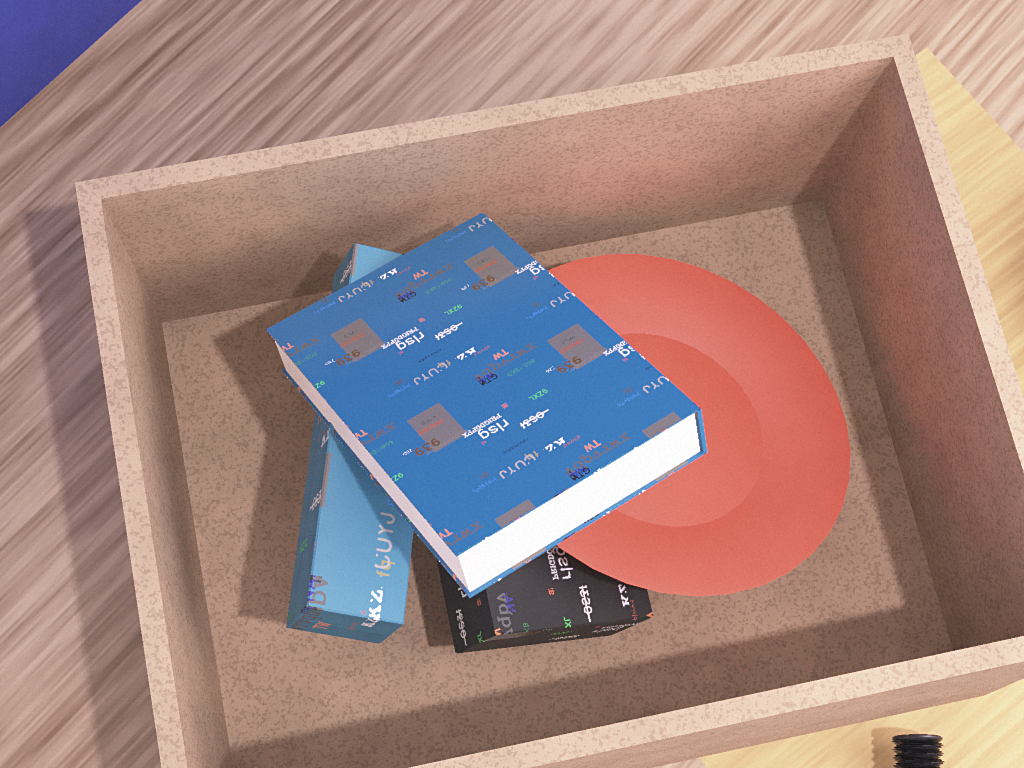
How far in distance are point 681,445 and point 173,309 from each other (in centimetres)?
32.9

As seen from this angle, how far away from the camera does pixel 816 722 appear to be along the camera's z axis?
0.81 meters

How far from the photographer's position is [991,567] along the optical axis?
2.653ft

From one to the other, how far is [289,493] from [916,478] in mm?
334

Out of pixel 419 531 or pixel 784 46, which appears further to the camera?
pixel 784 46

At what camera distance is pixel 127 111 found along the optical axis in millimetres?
973

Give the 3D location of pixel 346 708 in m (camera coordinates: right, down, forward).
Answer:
(-0.085, 0.167, 0.870)

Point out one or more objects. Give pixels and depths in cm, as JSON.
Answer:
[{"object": "book", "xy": [486, 400], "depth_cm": 73.7}]

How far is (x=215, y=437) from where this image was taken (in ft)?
2.99

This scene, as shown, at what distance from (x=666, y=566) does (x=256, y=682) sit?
224 mm

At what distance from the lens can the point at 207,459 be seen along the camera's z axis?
90.8 cm

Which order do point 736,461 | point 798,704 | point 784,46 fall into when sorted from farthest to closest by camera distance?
point 784,46 > point 736,461 > point 798,704

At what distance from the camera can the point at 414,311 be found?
0.79 m

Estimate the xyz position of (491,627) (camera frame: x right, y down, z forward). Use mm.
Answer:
(-10, 116, 805)

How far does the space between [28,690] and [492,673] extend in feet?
0.79

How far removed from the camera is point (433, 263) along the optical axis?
0.81 m

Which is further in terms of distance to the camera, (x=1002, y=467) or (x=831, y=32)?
(x=831, y=32)

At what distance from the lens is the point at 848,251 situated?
3.069ft
